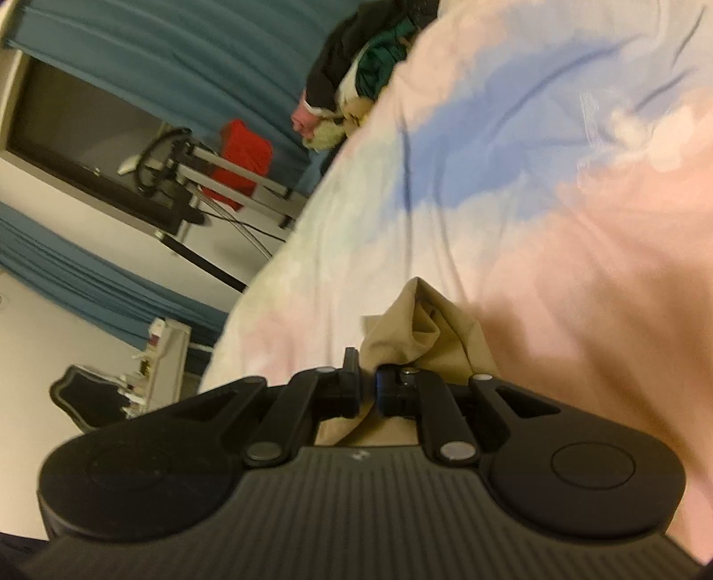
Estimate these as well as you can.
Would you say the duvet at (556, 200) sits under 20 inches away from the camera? yes
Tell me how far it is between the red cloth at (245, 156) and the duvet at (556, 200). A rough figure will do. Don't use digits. forty-three inches
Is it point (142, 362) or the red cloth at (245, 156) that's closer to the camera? the red cloth at (245, 156)
